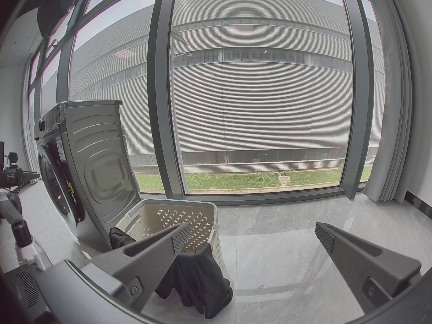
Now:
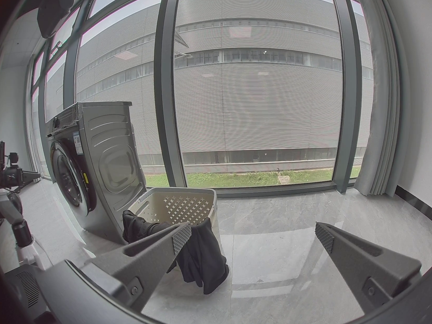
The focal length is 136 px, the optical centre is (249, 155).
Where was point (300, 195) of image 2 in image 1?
[307, 201]
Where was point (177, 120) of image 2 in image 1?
[174, 120]
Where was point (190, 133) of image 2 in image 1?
[187, 133]
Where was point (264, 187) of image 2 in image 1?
[268, 193]
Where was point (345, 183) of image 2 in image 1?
[355, 189]
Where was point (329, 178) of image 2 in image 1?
[336, 182]
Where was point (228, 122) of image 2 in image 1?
[229, 122]
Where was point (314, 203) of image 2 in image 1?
[323, 210]
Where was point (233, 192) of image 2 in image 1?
[234, 200]
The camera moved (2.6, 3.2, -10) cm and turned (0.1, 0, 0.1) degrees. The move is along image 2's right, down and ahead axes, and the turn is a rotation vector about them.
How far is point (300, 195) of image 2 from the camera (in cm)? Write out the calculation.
Match in image 1: (307, 201)
Lens distortion: too large to triangulate
Estimated depth ≈ 114.1 cm
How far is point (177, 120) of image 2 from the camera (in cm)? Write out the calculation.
Match in image 1: (174, 120)
Lens distortion: too large to triangulate
Estimated depth ≈ 98.5 cm
